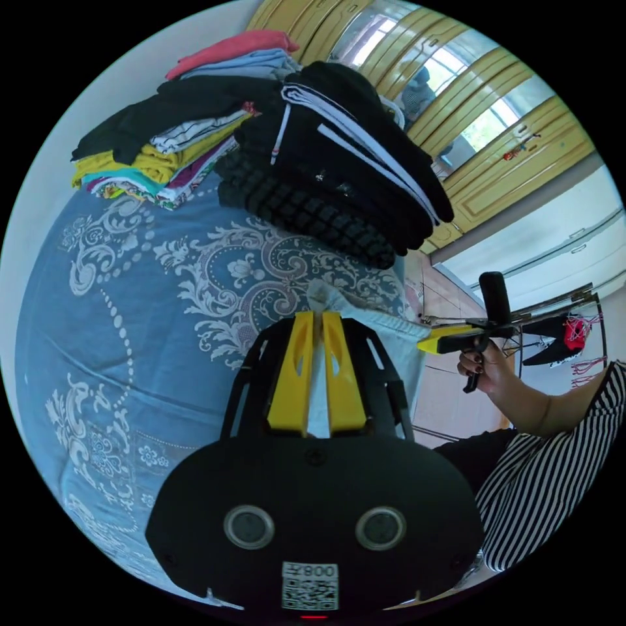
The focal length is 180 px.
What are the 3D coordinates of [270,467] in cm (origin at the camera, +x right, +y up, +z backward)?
(-1.4, -4.5, -4.3)

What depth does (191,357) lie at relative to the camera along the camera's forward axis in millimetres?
243

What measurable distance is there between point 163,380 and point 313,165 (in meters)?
0.423

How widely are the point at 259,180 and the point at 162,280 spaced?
0.823 ft

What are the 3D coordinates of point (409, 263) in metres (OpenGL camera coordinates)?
(0.812, 0.478, -1.441)

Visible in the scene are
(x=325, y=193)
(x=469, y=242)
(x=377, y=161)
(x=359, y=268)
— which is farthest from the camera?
(x=469, y=242)

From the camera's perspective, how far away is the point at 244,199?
0.295 meters

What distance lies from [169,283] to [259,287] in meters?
0.164

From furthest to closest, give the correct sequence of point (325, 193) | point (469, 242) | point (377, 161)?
1. point (469, 242)
2. point (325, 193)
3. point (377, 161)

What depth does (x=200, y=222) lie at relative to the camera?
29.0 centimetres

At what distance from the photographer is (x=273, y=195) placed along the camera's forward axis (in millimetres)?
291

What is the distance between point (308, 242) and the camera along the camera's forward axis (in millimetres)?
364

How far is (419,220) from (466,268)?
1.755 metres

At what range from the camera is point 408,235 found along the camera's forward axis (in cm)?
33.1

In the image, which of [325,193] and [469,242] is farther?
[469,242]

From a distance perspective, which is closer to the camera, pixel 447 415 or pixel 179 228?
pixel 179 228

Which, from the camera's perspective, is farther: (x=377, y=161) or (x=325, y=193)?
(x=325, y=193)

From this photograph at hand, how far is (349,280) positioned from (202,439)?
401mm

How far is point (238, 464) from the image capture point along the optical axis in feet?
0.140

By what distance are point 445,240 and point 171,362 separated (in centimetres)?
195.8

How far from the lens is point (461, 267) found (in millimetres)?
1452

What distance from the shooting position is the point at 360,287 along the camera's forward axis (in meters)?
0.382

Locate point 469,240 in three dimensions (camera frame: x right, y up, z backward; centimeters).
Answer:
(134.5, 67.9, -119.7)
